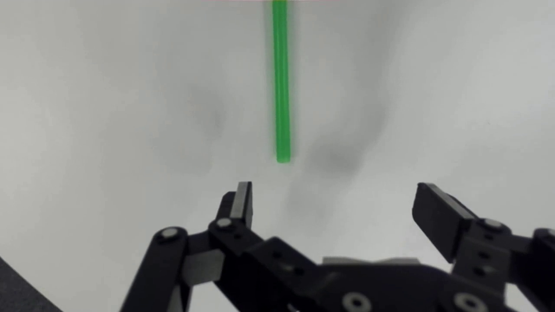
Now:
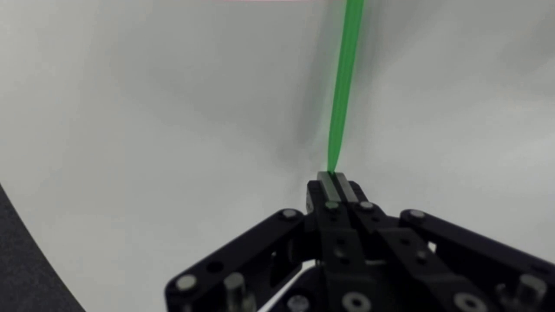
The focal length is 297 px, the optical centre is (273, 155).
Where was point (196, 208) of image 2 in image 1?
[170, 200]
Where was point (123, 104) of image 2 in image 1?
[60, 123]
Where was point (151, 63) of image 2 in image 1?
[66, 72]
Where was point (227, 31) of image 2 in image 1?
[115, 11]
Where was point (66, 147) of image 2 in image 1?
[31, 187]
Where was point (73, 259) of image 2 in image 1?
[85, 300]
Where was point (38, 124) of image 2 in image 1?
out of view
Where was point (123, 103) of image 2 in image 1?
[60, 122]
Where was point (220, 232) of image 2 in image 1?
[204, 216]
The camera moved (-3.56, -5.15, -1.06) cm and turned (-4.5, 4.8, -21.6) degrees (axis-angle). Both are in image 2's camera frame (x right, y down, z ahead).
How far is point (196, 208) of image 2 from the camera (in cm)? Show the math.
In image 1: (170, 200)
Lens distortion: small
With the camera's turn undone = (170, 200) rotated by (4.5, -4.8, 21.6) degrees = (137, 131)
Disparity in y = 131 − 208 = -77 px
Pixels from centre = 131 − 155 = -24 px
Depth = (focal length × move down − pixels from centre × move ahead) / disparity = (297 × (-5.15) − (-24) × (-1.06)) / (-77) = (-1529.55 − 25.44) / (-77) = -1554.99 / (-77) = 20.2 cm
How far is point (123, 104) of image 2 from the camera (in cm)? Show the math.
In image 1: (60, 123)
Lens distortion: small
With the camera's turn undone = (60, 123) rotated by (4.5, -4.8, 21.6) degrees = (49, 8)
Disparity in y = 8 − 104 = -96 px
Pixels from centre = 8 − 155 = -147 px
Depth = (focal length × move down − pixels from centre × move ahead) / disparity = (297 × (-5.15) − (-147) × (-1.06)) / (-96) = (-1529.55 − 155.82) / (-96) = -1685.37 / (-96) = 17.6 cm
